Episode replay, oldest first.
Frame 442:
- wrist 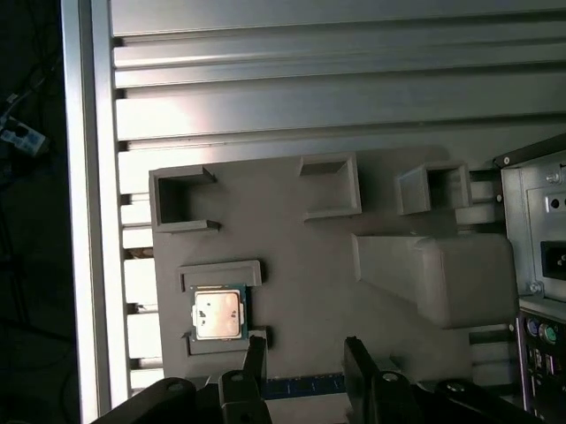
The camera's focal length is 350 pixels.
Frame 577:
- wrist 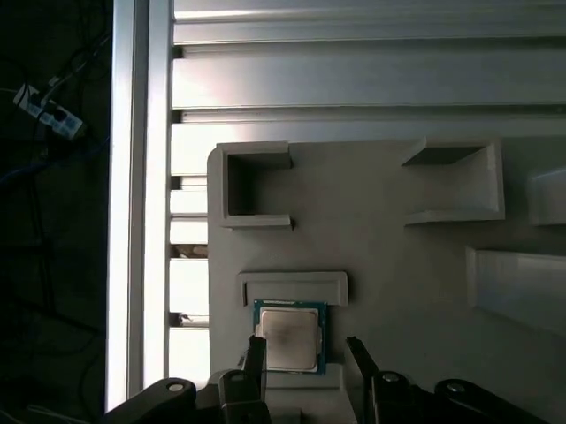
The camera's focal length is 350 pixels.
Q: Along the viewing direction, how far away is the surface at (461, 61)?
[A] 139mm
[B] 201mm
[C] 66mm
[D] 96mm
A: B
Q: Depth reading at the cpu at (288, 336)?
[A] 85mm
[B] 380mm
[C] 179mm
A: C
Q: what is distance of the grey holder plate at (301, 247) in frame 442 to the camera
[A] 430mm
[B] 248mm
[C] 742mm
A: B
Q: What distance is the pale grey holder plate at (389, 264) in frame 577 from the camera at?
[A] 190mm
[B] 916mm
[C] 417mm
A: A
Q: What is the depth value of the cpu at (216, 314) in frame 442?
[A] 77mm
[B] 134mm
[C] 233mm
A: C
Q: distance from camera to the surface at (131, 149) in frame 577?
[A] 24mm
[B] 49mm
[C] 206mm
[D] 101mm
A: C
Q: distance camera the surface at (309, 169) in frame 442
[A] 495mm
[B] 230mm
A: B
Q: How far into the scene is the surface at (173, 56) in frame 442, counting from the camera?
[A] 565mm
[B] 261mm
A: B
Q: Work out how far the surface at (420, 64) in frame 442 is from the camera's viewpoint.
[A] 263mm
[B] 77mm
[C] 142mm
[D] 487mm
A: A
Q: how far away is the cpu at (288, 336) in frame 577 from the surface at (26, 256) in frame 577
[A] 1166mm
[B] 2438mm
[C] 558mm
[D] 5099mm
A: A
